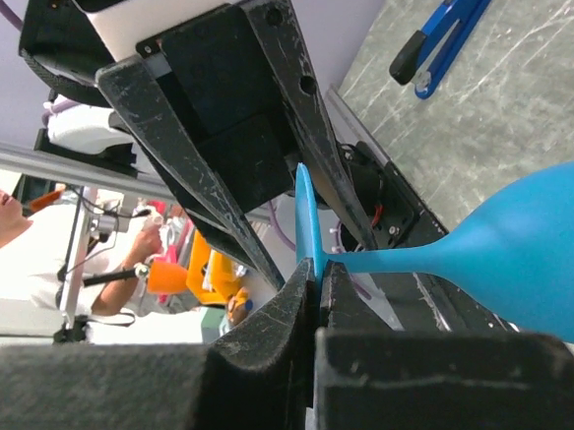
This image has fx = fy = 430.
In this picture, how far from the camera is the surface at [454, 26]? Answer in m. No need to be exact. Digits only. 0.50
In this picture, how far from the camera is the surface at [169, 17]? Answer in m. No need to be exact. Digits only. 0.19
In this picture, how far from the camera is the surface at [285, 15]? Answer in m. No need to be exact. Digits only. 0.19
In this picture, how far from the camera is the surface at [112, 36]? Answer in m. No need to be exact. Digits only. 0.19
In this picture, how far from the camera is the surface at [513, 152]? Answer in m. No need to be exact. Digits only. 0.41
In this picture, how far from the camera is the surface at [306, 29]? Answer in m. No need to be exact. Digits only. 0.73
